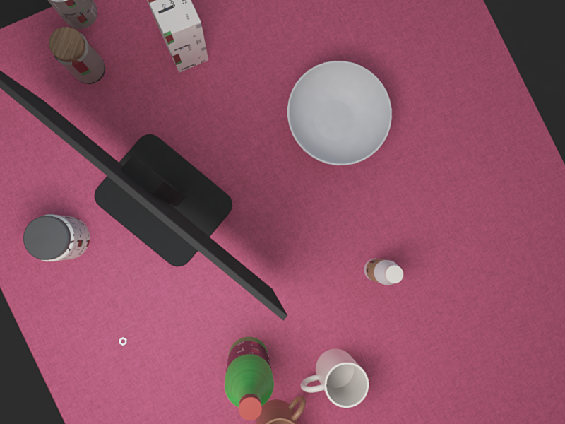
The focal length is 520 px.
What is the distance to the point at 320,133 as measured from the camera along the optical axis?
1010mm

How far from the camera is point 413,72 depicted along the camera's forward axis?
1035 millimetres

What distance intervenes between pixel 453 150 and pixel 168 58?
0.586 m

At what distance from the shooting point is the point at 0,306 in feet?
5.720

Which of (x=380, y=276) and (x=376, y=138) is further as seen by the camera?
(x=376, y=138)

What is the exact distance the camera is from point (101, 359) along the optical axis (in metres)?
0.962

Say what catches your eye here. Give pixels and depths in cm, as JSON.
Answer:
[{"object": "bowl", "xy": [339, 113], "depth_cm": 101.5}, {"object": "bottle", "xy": [383, 271], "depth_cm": 89.8}, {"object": "jar", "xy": [56, 237], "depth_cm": 85.5}]

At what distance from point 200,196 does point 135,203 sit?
121mm

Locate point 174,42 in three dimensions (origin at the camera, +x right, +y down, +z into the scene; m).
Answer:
(-0.178, -0.280, 0.856)

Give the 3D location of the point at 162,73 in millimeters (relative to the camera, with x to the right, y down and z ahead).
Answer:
(-230, -267, 998)

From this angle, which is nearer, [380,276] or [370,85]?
[380,276]

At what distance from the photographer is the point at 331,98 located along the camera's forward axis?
39.96 inches

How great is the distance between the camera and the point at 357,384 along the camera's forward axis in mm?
941

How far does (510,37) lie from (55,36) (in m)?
1.665

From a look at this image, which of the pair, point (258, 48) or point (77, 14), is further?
point (258, 48)

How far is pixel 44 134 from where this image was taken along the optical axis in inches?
38.39

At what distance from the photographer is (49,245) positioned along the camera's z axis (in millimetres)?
853

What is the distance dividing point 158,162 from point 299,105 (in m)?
0.288
